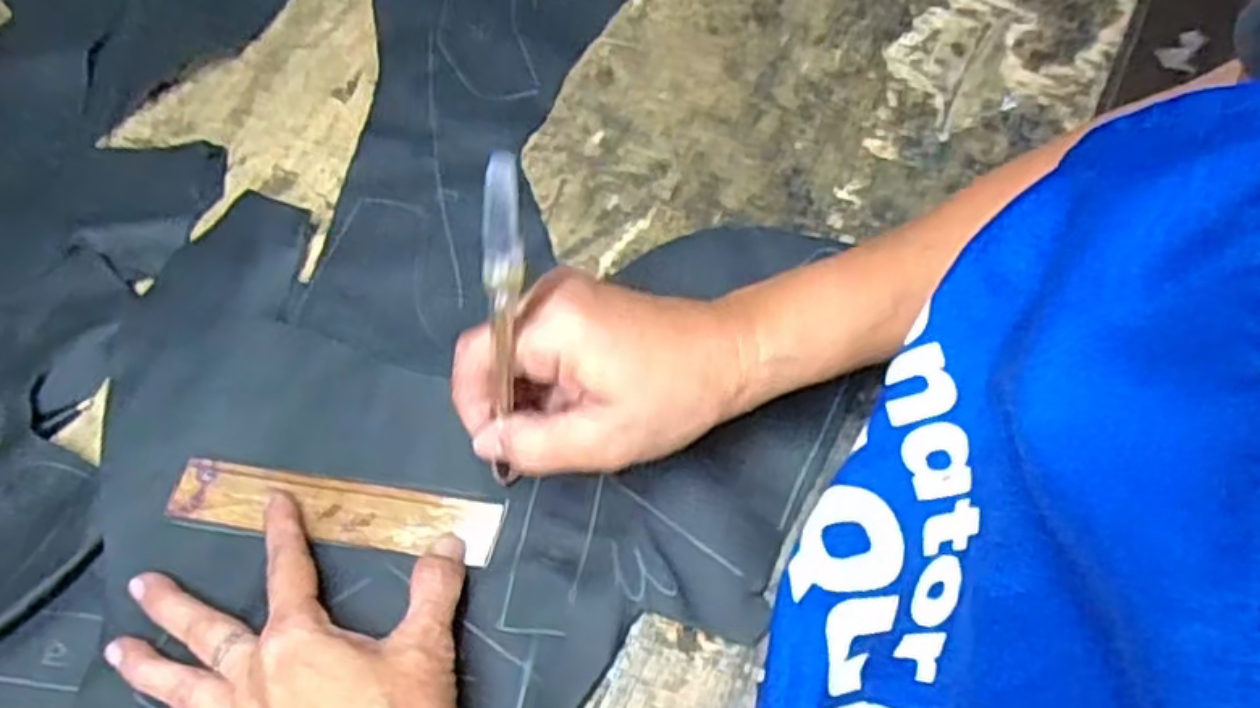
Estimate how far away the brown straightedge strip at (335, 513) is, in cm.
38.5
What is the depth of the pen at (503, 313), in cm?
31.8
